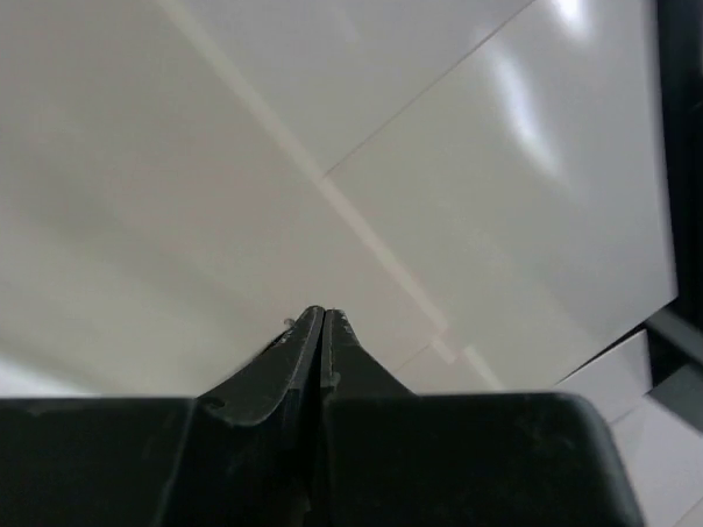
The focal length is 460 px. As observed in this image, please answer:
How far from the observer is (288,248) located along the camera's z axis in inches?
29.21

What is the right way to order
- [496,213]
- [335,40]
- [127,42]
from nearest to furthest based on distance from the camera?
[127,42], [335,40], [496,213]

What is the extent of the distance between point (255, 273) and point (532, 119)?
51.1 cm

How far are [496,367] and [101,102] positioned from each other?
924 millimetres

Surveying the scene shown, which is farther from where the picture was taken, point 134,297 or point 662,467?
point 662,467

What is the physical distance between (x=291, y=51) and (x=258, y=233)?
0.269 m

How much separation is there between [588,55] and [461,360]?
617mm

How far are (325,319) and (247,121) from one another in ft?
1.825

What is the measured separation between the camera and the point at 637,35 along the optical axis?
2.343ft

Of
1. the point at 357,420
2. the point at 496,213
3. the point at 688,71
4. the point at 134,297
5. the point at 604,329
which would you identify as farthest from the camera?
the point at 688,71

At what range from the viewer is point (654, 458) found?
1.389 m

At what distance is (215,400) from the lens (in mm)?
75

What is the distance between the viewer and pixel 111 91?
54.6 centimetres

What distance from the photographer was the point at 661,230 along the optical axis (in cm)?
99.2

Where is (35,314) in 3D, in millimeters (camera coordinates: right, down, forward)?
(-475, 77, 659)

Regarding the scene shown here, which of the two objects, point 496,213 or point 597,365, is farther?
point 597,365

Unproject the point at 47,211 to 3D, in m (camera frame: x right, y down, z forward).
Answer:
(-0.407, -0.070, 0.589)

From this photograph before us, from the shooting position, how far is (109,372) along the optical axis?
75.6 centimetres

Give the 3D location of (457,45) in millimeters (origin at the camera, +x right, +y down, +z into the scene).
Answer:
(148, -302, 635)

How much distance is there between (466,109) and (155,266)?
20.80 inches

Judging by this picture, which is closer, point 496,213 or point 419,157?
point 419,157

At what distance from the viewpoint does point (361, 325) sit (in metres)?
0.859

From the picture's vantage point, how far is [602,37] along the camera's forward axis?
27.38 inches
